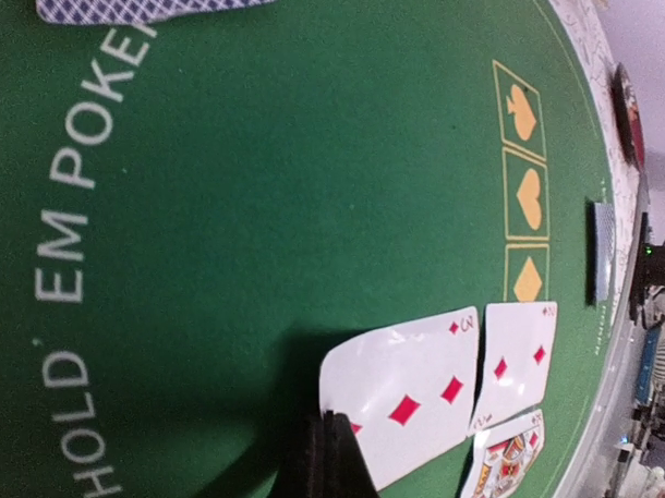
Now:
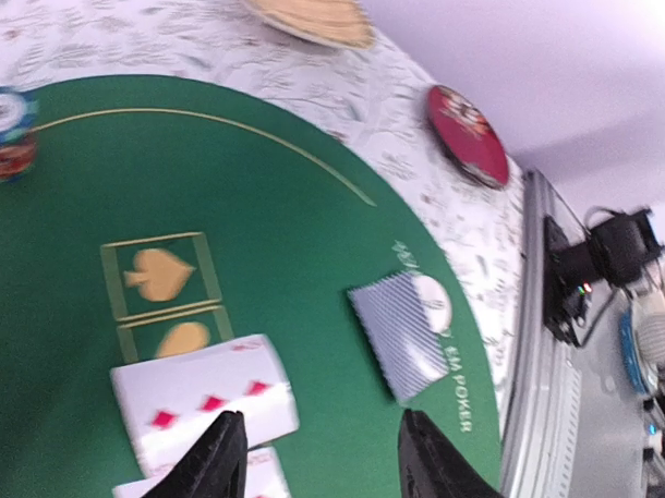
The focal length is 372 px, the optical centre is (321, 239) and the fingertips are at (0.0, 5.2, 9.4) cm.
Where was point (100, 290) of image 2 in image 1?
[493, 101]
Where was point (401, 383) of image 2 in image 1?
[600, 287]
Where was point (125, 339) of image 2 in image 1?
[504, 161]
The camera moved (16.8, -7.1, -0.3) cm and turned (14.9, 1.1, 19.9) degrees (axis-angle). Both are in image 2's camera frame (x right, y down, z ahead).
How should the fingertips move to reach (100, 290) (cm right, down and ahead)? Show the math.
Same point in image 1: (493, 101)
Lens distortion: too large to triangulate
Depth: about 16.7 cm
Right of the camera: about -11.4 cm
Down from the camera: about 2.6 cm
From the fingertips = (right, down, depth) - fingertips = (-11.4, 2.6, 16.7) - (0.0, 5.2, 9.4) = (-11.4, -2.6, 7.3) cm
Would the fingertips close on that exact spot? no
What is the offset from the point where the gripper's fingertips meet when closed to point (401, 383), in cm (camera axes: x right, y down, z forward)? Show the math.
Same point in image 1: (600, 287)
Lens distortion: too large to triangulate
Depth: about 23.0 cm
Right of the camera: about 5.2 cm
Down from the camera: about 9.5 cm
From the fingertips = (right, down, depth) - fingertips = (5.2, 9.5, 23.0) - (0.0, 5.2, 9.4) = (5.2, 4.3, 13.6) cm
Would the fingertips close on that exact spot? no
